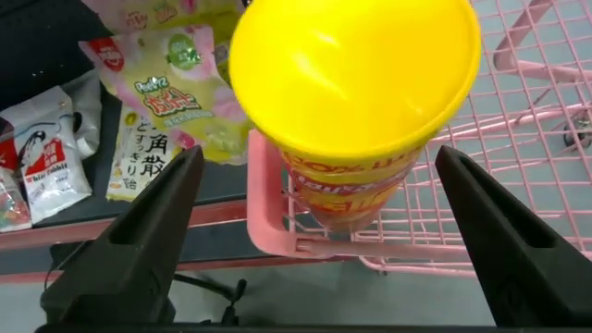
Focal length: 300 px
1. how far is the surface at x=446, y=111 from the surface at x=306, y=290 in real life
Give it in cm.
Approx. 87.2 cm
2. What distance separates the surface at x=23, y=265 from the camera in cm?
Approx. 105.1 cm
3. How far is the surface at x=112, y=26 located from the surface at x=23, y=265 in cm?
Approx. 111.3 cm
